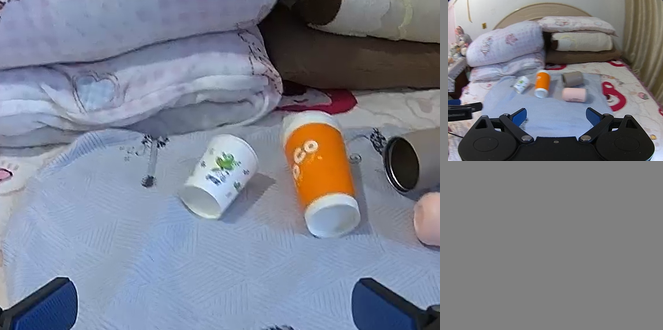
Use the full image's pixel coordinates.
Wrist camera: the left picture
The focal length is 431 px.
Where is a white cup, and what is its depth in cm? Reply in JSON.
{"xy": [219, 183], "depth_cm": 46.0}
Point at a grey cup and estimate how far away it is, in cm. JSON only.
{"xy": [427, 165], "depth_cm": 46.9}
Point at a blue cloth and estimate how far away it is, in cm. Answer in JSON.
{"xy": [182, 264], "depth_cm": 43.3}
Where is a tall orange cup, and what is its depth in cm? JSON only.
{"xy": [319, 183], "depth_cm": 44.3}
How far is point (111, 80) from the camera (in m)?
0.586
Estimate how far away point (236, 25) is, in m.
0.594
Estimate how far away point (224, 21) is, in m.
0.568
